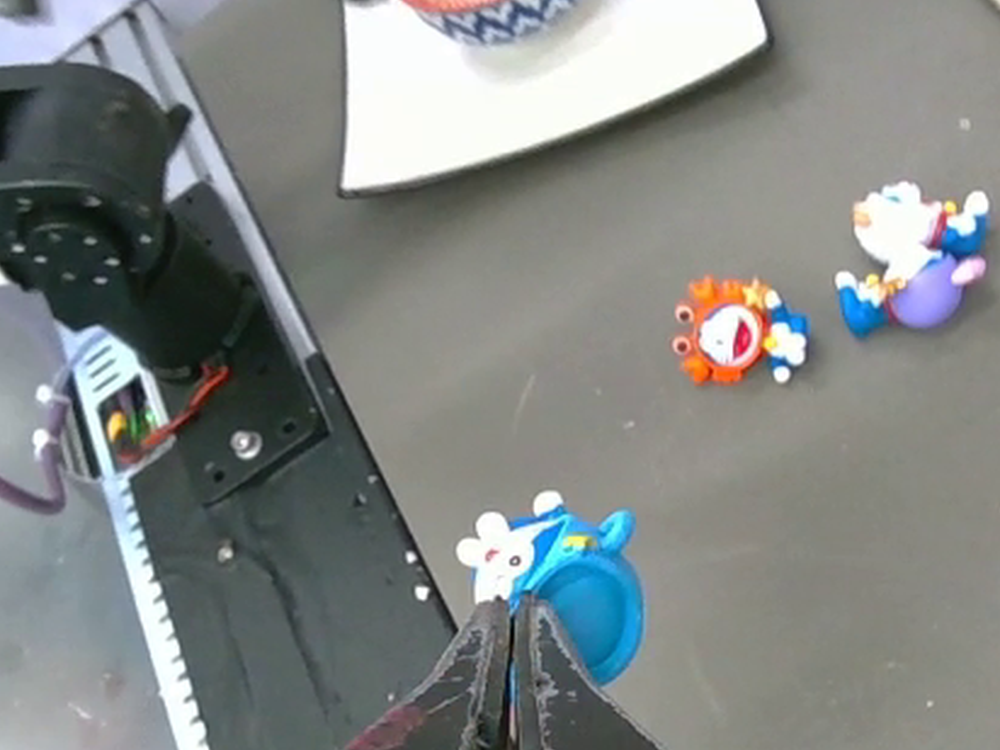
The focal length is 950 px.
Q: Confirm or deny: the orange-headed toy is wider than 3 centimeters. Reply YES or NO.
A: YES
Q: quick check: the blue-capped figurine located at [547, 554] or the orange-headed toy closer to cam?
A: blue-capped figurine
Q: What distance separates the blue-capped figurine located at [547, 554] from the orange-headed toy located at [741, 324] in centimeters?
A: 23.2
